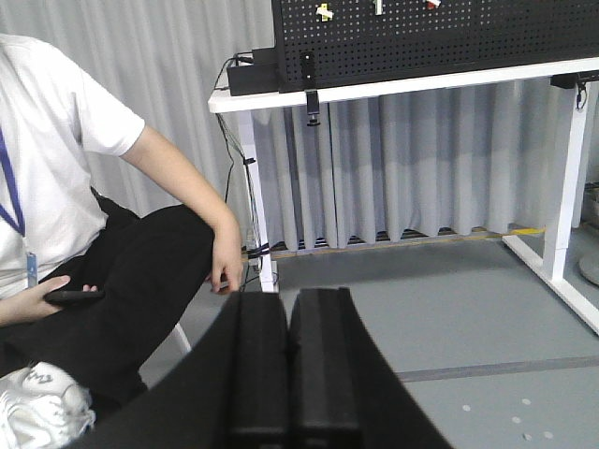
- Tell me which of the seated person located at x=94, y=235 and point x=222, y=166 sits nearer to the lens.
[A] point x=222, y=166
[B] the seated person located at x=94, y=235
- B
